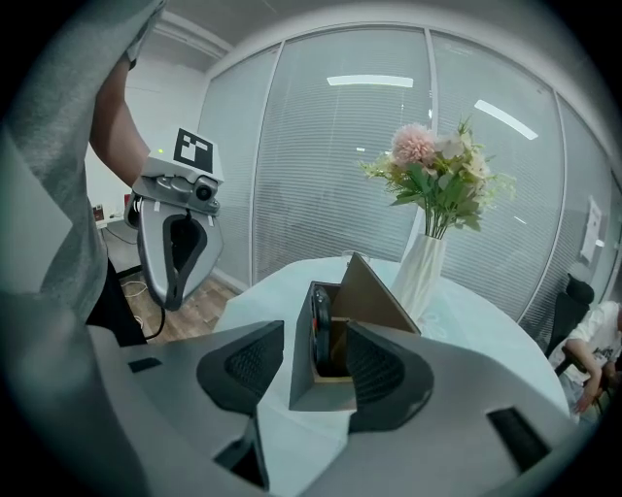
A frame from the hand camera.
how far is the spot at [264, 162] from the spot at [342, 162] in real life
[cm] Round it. Around 57 centimetres.
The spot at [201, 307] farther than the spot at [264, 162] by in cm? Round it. Around 14 centimetres.
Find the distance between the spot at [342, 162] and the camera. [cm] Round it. Around 75 centimetres.
